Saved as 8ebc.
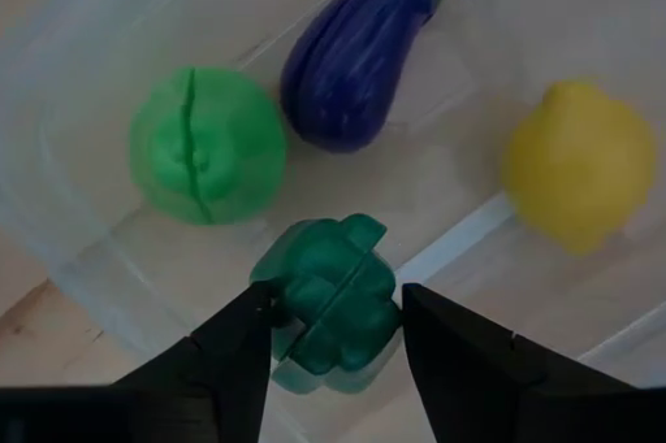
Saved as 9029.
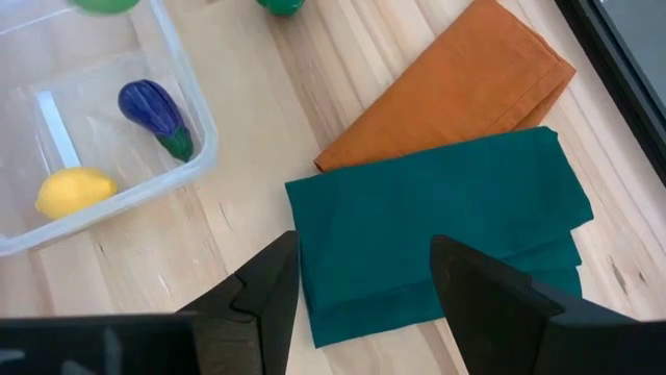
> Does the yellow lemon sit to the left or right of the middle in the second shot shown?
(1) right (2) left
(2)
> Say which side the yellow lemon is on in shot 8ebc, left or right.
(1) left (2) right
(2)
